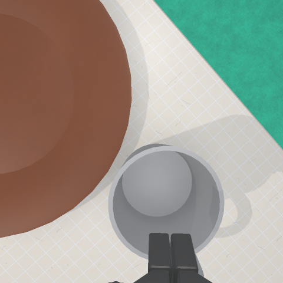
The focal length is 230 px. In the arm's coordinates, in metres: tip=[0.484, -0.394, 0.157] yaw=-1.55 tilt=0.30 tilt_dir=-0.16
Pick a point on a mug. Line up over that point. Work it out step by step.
Mug: at (165, 198)
Where the gripper would land: (154, 196)
Gap right in the image ≈ 0.011 m
Gap up in the image ≈ -0.002 m
Image right, in the arm's axes = (cos(yaw), sin(yaw)) = (cos(-1.55), sin(-1.55)) = (0.021, -1.000)
Image up, in the arm's axes = (-sin(yaw), cos(yaw)) = (1.000, 0.021)
Move = gap right × image right + gap up × image up = 0.011 × (0.021, -1.000) + (-0.002) × (1.000, 0.021) = (-0.002, -0.011) m
Target = tip + move = (0.484, -0.394) + (-0.002, -0.011) = (0.482, -0.405) m
Distance to move = √((-0.002)² + (-0.011)²) = 0.011 m
Lined up before moving (within 0.02 m)? 0.011 < 0.02, so yes
